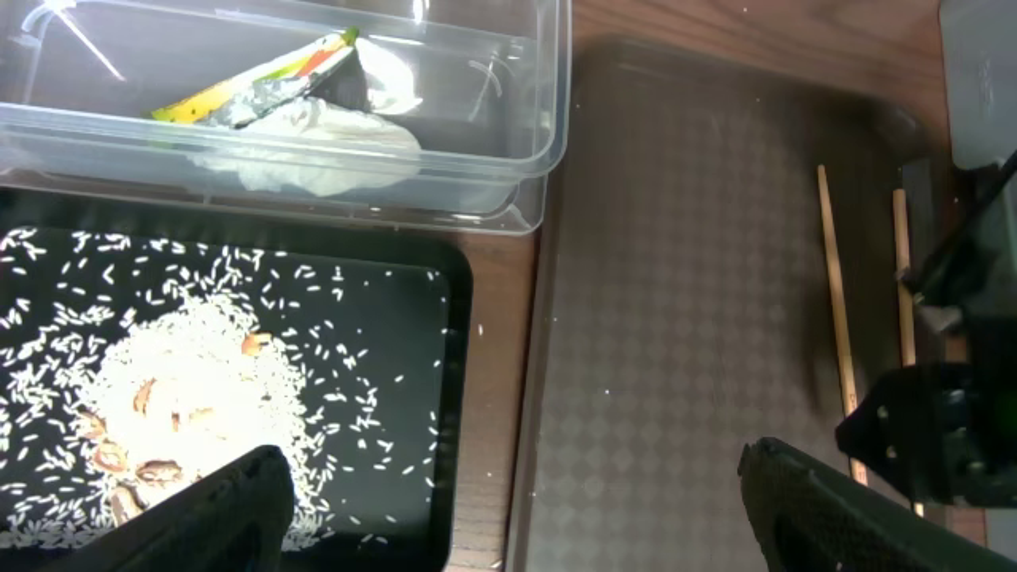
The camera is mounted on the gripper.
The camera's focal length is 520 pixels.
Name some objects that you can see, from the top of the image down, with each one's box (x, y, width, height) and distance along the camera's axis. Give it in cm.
clear plastic container: [0, 0, 570, 234], 34.9 cm
dark brown tray: [508, 41, 423, 531], 34.6 cm
white plastic bag: [191, 97, 230, 100], 28.4 cm
wooden chopstick: [818, 165, 50, 321], 37.2 cm
black tray: [0, 189, 472, 381], 31.6 cm

